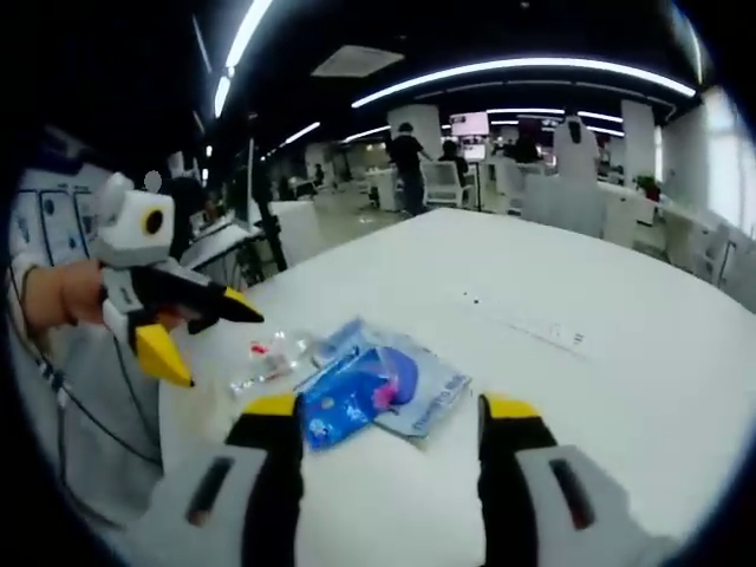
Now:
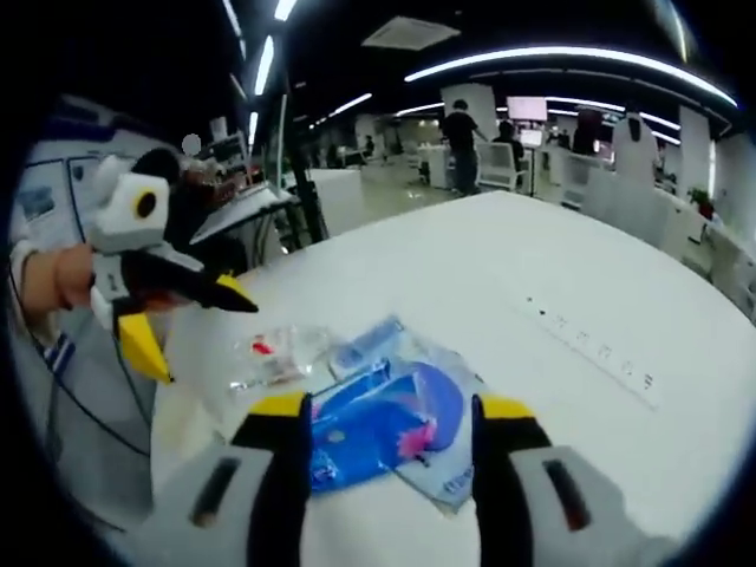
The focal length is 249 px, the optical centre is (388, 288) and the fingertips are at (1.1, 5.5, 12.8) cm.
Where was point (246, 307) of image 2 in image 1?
[251, 318]
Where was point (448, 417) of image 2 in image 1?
[407, 378]
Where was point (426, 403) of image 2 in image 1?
[389, 368]
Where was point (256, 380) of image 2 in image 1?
[254, 378]
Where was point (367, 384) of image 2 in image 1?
[344, 364]
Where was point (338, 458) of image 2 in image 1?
[330, 420]
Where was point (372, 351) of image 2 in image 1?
[344, 343]
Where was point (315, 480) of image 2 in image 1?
[315, 438]
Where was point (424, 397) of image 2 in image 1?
[387, 364]
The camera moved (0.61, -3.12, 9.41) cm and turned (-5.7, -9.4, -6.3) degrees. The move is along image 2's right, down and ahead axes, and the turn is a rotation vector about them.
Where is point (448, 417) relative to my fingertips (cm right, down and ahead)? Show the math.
In image 1: (407, 378)
Lens distortion: too large to triangulate
Depth ~ 20.2 cm
Right of the camera ~ 5.5 cm
Down from the camera ~ 11.9 cm
Offset = (right, down, depth) - fingertips = (5.5, 11.9, 20.2) - (1.1, 5.5, 12.8) = (4.4, 6.4, 7.4) cm
Would closing now pinch that exact spot? no
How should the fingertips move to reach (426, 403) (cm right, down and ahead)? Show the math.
In image 1: (389, 368)
Lens distortion: too large to triangulate
Depth ~ 19.4 cm
Right of the camera ~ 3.2 cm
Down from the camera ~ 9.8 cm
Offset = (right, down, depth) - fingertips = (3.2, 9.8, 19.4) - (1.1, 5.5, 12.8) = (2.1, 4.3, 6.6) cm
Would closing now pinch that exact spot? no
